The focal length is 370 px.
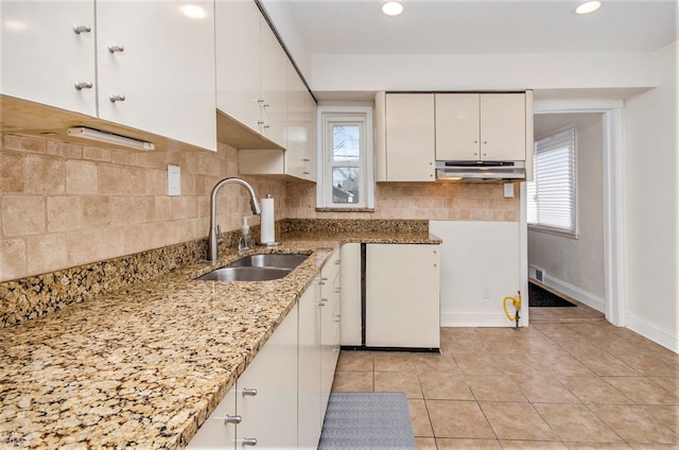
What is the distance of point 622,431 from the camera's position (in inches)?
72.5

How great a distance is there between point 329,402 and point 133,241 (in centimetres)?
142

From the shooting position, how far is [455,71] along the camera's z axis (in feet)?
10.1

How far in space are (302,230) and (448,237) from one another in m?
1.37

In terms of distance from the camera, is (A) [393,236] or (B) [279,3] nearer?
(B) [279,3]

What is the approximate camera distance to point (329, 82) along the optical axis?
10.1 feet

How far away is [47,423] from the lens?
469 mm

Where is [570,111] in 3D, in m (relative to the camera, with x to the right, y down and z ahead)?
(2.10, -1.03, 3.34)

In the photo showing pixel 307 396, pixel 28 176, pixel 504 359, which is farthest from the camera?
pixel 504 359

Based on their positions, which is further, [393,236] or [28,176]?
[393,236]

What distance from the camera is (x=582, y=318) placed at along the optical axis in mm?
3570

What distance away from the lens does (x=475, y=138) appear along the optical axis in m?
3.04

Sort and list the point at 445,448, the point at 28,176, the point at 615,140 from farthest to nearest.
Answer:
the point at 615,140 → the point at 445,448 → the point at 28,176

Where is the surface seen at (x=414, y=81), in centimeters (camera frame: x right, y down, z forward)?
(63, -121, 309)

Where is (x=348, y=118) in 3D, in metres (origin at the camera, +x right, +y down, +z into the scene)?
(0.09, -1.02, 3.50)

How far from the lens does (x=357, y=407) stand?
6.77 feet

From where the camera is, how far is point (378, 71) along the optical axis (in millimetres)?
3088

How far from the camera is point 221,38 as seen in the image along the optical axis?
1.31 meters

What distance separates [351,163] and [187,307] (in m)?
2.67

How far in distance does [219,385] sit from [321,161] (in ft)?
9.97

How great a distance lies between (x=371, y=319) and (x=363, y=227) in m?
0.94

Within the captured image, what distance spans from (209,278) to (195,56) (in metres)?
0.92

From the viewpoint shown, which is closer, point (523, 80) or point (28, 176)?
point (28, 176)
